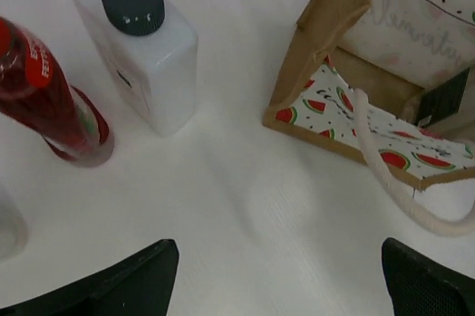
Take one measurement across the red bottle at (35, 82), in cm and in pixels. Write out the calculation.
Real span ≈ 4.6 cm
Opposite edges: (10, 117), (55, 57)
Span in the image = √((55 − 10)² + (117 − 57)²) = 75 px
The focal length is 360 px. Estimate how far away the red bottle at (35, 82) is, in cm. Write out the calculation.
Depth = focal length × real span / span in the image = 360 × 4.6 / 75 = 22.1 cm
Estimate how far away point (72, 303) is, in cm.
8.0
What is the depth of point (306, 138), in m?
0.41
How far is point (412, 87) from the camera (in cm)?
45.1
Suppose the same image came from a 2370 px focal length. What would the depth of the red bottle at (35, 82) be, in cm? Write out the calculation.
Depth = focal length × real span / span in the image = 2370 × 4.6 / 75 = 145.4 cm
